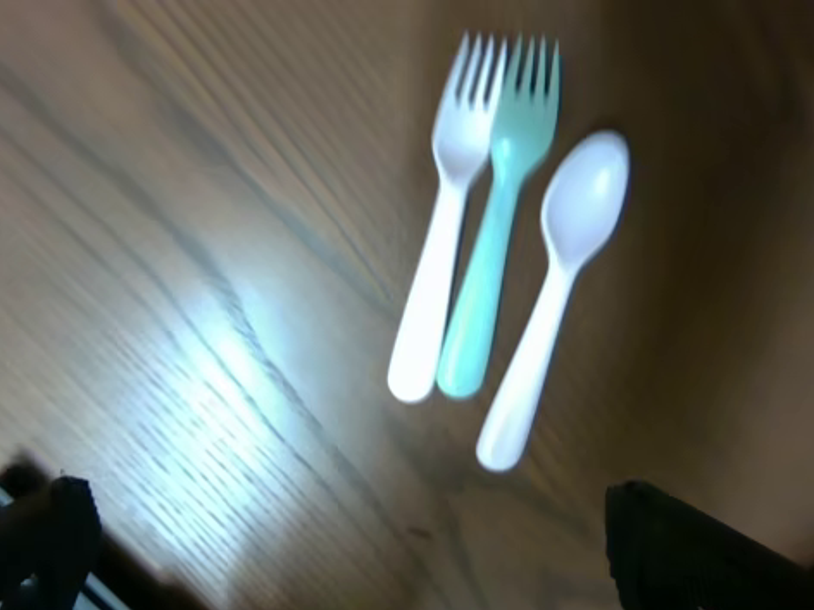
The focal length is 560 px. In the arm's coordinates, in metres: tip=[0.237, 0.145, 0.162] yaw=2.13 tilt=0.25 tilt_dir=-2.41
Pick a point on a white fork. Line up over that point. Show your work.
White fork: pixel (466, 109)
Spot straight below the gripper: (357, 305)
Gap right in the picture ≈ 0.045 m
Gap up in the picture ≈ 0.087 m
Picture right, in the arm's axes = (cos(yaw), sin(yaw)) = (cos(2.13), sin(2.13)) = (-0.531, 0.848)
Picture up, in the arm's axes = (-sin(yaw), cos(yaw)) = (-0.848, -0.531)
Move = gap right · picture right + gap up · picture up = 0.045 · (-0.531, 0.848) + 0.087 · (-0.848, -0.531) = (-0.098, -0.008) m
New position = tip + move = (0.237, 0.145) + (-0.098, -0.008) = (0.139, 0.137) m
Length of the move = √((-0.098)² + (-0.008)²) = 0.098 m
Already lined up (within 0.02 m)? 0.098 ≥ 0.02, so no
